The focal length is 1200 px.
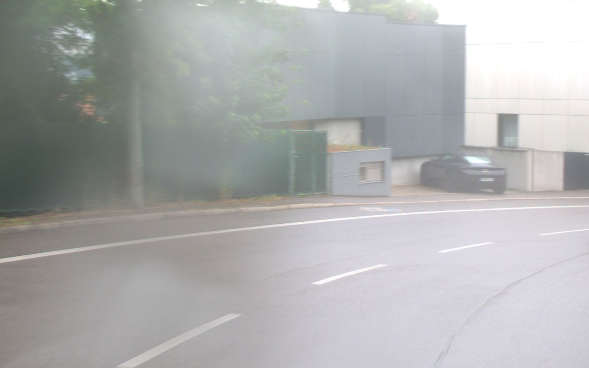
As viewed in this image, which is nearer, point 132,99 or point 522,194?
point 132,99

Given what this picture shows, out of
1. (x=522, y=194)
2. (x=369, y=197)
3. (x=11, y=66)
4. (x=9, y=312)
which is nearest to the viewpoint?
(x=9, y=312)

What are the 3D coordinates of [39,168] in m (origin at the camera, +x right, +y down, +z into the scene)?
(-4.80, -0.29, 22.47)

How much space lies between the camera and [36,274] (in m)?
14.0

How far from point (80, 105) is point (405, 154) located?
17411 millimetres

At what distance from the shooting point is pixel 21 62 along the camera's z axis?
2092 centimetres

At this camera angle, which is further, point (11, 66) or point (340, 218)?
point (340, 218)

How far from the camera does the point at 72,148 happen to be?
23.4 metres

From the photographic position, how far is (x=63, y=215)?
2256 cm

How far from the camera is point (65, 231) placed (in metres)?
20.0

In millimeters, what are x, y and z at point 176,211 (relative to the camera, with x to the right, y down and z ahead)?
(-2359, 554, 23969)

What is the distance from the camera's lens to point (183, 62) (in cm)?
2419

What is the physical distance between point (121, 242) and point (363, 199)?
1437cm

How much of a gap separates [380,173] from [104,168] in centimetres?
1186

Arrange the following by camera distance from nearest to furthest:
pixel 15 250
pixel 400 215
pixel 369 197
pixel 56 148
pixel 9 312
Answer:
pixel 9 312, pixel 15 250, pixel 56 148, pixel 400 215, pixel 369 197

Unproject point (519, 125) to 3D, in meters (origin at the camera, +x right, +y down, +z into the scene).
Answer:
(9.37, -2.42, 49.89)

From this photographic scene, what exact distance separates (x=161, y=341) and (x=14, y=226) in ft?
33.5

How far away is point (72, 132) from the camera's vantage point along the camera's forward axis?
23.4 metres

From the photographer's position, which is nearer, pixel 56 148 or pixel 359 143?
pixel 56 148

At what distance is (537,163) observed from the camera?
134 feet

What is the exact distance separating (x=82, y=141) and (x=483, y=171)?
59.1 feet

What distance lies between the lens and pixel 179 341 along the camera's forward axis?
967 centimetres

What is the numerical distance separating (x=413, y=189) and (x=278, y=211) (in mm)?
13306
